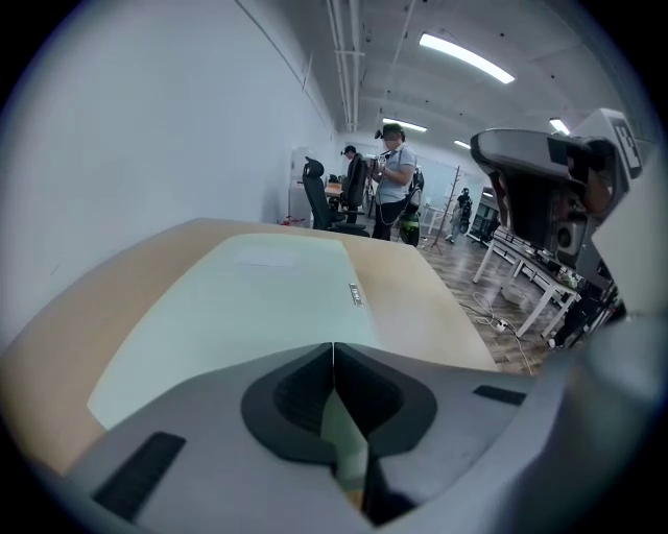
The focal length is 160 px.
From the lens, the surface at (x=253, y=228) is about 22.9 in away.
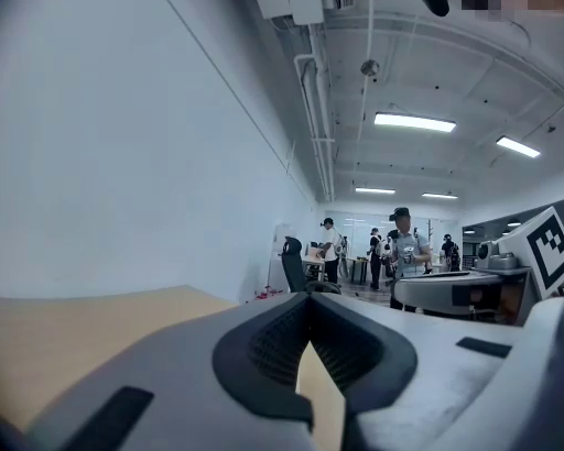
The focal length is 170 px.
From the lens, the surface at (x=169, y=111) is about 27.7 in away.
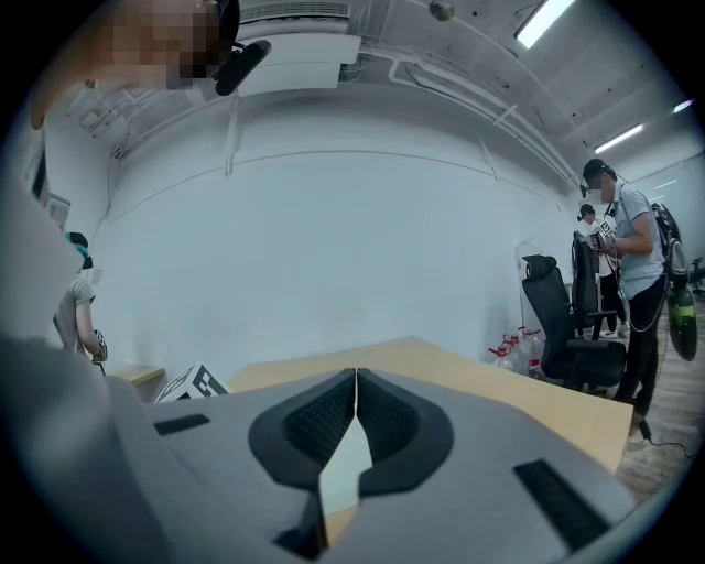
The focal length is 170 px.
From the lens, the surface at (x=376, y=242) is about 41.8 in away.
